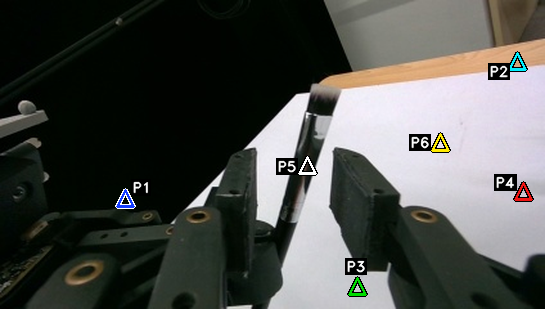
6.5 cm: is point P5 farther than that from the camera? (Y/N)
Y
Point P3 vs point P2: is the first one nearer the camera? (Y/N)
Y
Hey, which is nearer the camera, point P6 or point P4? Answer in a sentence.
Between point P6 and point P4, the lens is nearest to point P4.
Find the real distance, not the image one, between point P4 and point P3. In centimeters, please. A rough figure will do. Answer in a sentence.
The Euclidean distance from point P4 to point P3 measures 15 cm.
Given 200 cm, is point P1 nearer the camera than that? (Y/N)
Y
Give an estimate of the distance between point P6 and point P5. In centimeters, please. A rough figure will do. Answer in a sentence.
The 3D distance between point P6 and point P5 comes to 27 cm.
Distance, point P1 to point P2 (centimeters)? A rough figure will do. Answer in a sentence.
In the real scene, point P1 and point P2 are separated by 127 cm, point to point.
